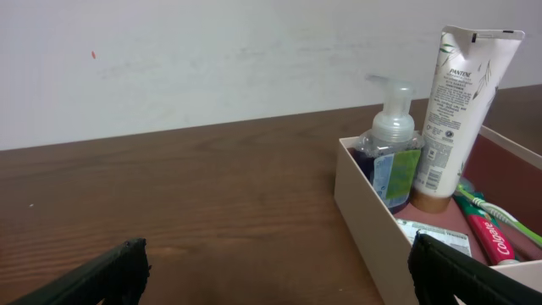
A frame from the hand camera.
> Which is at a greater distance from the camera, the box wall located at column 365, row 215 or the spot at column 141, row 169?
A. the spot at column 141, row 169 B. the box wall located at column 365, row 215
A
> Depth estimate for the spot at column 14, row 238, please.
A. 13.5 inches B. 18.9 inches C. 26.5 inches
A
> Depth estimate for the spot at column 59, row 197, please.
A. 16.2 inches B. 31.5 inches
A
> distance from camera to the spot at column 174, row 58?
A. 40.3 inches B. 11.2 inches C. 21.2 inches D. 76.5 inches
C
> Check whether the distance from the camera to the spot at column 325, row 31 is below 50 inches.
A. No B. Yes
B
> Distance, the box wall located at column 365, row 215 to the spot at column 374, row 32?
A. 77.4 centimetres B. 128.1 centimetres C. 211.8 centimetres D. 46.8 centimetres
D
